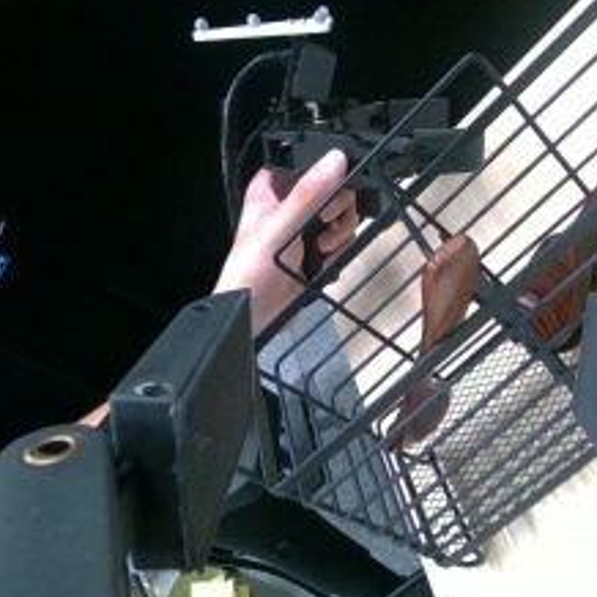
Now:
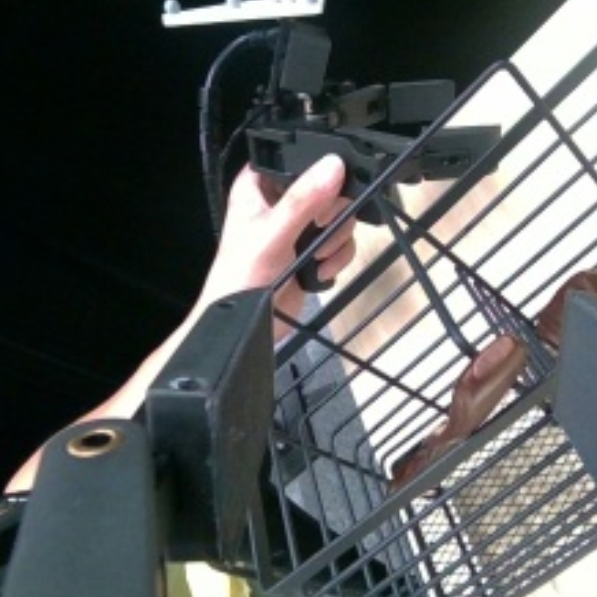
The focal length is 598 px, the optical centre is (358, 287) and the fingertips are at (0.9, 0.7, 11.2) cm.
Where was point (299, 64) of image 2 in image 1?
[308, 76]
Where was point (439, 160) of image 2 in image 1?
[430, 156]
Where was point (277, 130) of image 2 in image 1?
[289, 131]
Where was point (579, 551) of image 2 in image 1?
[549, 482]
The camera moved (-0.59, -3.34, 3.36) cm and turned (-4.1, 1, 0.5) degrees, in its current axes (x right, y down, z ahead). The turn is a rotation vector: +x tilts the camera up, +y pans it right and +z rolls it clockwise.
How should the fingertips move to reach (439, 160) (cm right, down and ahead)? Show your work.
In image 1: (430, 156)
Lens distortion: small
With the camera's turn undone = (430, 156) rotated by (4.1, -1, -0.5) degrees = (419, 110)
Parallax in y = 110 - 160 = -50 px
Pixels from centre = 110 - 287 = -177 px
Depth = (focal length × move down - pixels from centre × move ahead) / parallax = (598 × (-3.34) - (-177) × 3.36) / (-50) = (-1997.32 - (-594.72)) / (-50) = -1402.6 / (-50) = 28.1 cm
Right of the camera = (x - centre x) × depth / focal length = (439 - 358) × 28.1 / 598 = 3.8 cm
Down from the camera = (y - centre y) × depth / focal length = (160 - 287) × 28.1 / 598 = -6.0 cm
From the fingertips = (right, down, depth) - fingertips = (3.8, -6.0, 28.1) - (0.9, 0.7, 11.2) = (2.9, -6.7, 16.9) cm
Would the fingertips close on that exact spot? no
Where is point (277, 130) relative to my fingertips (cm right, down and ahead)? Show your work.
In image 1: (289, 131)
Lens distortion: small
With the camera's turn undone = (289, 131) rotated by (4.1, -1, -0.5) degrees = (275, 85)
Parallax in y = 85 - 130 = -45 px
Pixels from centre = 85 - 287 = -202 px
Depth = (focal length × move down - pixels from centre × move ahead) / parallax = (598 × (-3.34) - (-202) × 3.36) / (-45) = (-1997.32 - (-678.72)) / (-45) = -1318.6 / (-45) = 29.3 cm
Right of the camera = (x - centre x) × depth / focal length = (277 - 358) × 29.3 / 598 = -4.0 cm
Down from the camera = (y - centre y) × depth / focal length = (130 - 287) × 29.3 / 598 = -7.7 cm
From the fingertips = (right, down, depth) - fingertips = (-4.0, -7.7, 29.3) - (0.9, 0.7, 11.2) = (-4.9, -8.4, 18.1) cm
Would the fingertips close on that exact spot? no
